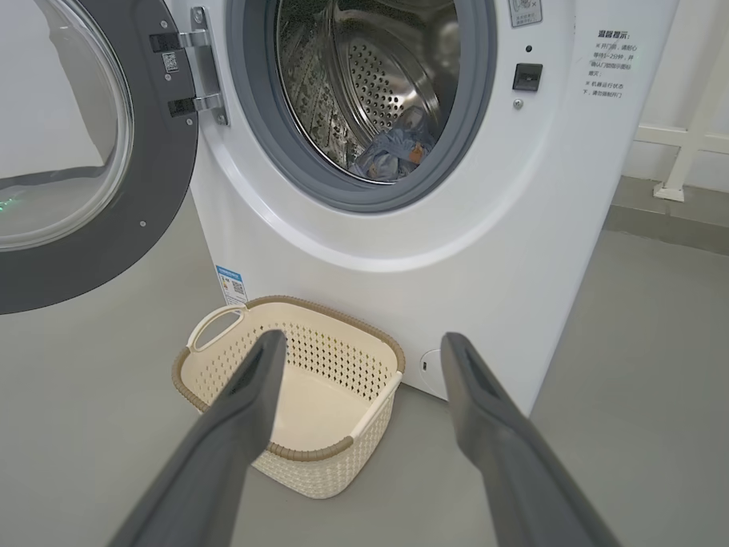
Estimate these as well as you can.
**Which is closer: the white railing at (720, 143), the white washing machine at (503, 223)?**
Pretty sure it's the white washing machine.

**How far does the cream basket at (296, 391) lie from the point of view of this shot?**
Around 62.1 centimeters.

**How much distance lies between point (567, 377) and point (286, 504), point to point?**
Approximately 45.5 centimeters.

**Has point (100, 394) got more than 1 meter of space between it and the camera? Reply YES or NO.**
NO

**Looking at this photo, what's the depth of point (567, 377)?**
Roughly 62.2 centimeters.

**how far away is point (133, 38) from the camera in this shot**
Looks like 40.4 centimeters.

